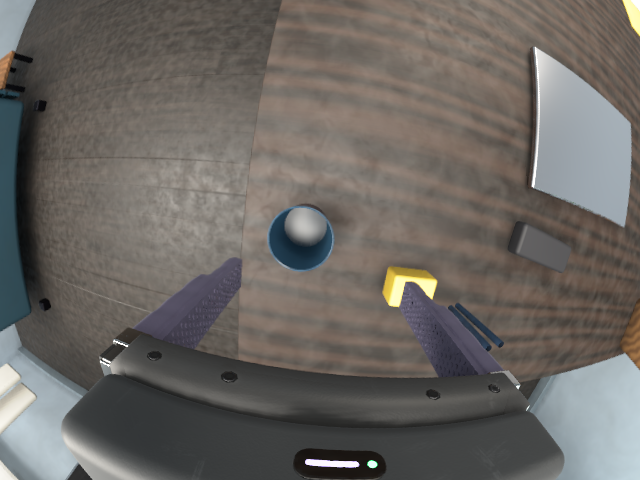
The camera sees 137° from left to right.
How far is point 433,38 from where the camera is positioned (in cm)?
33.4

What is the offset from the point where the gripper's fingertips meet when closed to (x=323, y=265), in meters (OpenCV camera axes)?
(0.003, 0.005, 0.212)

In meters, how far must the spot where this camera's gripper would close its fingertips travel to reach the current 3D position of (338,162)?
0.234

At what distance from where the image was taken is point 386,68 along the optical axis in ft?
1.148

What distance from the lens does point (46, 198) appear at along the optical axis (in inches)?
44.40

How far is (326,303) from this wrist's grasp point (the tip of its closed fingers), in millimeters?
236

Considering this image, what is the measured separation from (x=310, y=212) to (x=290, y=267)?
0.362 ft

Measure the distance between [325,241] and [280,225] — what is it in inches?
2.56

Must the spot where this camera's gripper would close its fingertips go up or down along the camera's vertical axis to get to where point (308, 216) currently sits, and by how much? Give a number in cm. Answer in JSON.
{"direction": "up", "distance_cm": 7.0}

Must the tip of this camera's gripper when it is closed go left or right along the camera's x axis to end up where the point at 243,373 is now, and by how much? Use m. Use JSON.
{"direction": "left", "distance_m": 0.024}

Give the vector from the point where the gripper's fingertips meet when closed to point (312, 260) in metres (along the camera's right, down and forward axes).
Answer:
(-0.012, -0.009, 0.128)

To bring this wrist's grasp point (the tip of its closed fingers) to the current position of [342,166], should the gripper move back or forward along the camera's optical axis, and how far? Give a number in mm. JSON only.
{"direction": "forward", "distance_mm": 179}

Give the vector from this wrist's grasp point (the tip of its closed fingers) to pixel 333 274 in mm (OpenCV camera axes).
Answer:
(19, 19, 215)

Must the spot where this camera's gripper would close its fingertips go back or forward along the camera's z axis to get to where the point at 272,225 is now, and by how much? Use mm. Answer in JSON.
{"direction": "forward", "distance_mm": 96}

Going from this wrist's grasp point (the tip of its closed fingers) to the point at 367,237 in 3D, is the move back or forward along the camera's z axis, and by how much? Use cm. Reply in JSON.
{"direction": "forward", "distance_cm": 20.2}

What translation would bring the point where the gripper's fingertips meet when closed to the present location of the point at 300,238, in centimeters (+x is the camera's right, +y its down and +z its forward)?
(-3.1, -3.7, 19.4)

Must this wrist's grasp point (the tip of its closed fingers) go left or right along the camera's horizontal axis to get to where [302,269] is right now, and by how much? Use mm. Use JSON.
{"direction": "left", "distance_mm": 23}

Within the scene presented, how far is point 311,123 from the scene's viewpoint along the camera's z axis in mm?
371

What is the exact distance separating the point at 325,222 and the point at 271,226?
0.115 m

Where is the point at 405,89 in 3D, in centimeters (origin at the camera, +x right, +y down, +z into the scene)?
(13.3, -23.4, 35.7)
